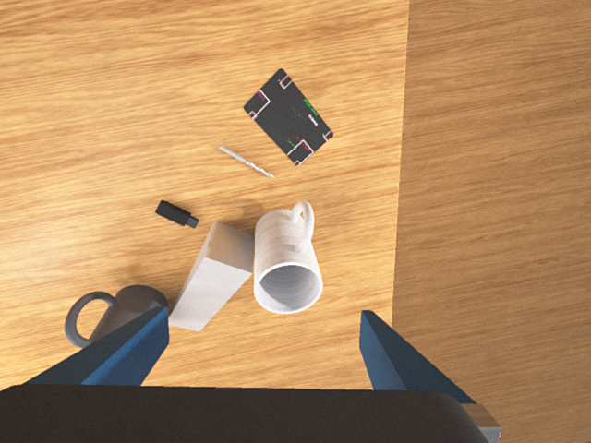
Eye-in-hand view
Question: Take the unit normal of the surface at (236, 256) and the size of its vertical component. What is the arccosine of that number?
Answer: 90 degrees

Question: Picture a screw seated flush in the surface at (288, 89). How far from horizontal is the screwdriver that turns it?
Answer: 90 degrees

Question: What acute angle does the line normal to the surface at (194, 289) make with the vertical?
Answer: 20 degrees

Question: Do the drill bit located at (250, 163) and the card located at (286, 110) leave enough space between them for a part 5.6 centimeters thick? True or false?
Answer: False

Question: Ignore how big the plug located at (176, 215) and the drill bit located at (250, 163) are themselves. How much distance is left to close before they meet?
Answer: 8.6 centimeters

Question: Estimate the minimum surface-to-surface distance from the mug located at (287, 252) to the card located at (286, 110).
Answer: 4.2 centimeters

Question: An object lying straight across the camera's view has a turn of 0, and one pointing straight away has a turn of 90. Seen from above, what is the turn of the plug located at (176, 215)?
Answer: 35 degrees

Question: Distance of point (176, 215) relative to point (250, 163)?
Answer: 10.5 centimeters

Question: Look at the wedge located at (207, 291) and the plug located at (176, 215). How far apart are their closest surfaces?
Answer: 1.6 centimeters

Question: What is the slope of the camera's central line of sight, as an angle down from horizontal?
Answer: 59 degrees

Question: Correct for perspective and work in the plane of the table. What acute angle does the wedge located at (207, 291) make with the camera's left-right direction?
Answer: 60 degrees

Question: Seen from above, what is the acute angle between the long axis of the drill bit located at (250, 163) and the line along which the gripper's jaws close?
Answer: 33 degrees

